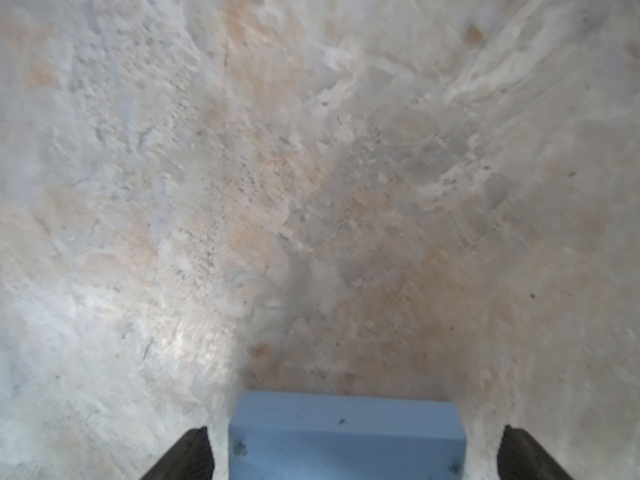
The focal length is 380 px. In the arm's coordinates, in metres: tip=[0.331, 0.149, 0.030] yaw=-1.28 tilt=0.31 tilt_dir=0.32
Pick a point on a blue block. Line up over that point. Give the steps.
Blue block: pixel (340, 464)
Going straight down, the gripper lands at: (348, 451)
Error right in the picture ≈ -0.002 m
Error up in the picture ≈ -0.004 m
Picture right, in the arm's axes = (cos(yaw), sin(yaw)) = (cos(-1.28), sin(-1.28)) = (0.287, -0.958)
Picture up, in the arm's axes = (-sin(yaw), cos(yaw)) = (0.958, 0.287)
Move = error right × picture right + error up × picture up = -0.002 × (0.287, -0.958) + (-0.004) × (0.958, 0.287) = (-0.004, 0.001) m
Goal = tip + move = (0.331, 0.149) + (-0.004, 0.001) = (0.327, 0.150) m
Distance to move = √((-0.004)² + 0.001²) = 0.004 m
Lined up to begin with (within 0.02 m)? 0.004 < 0.02, so yes
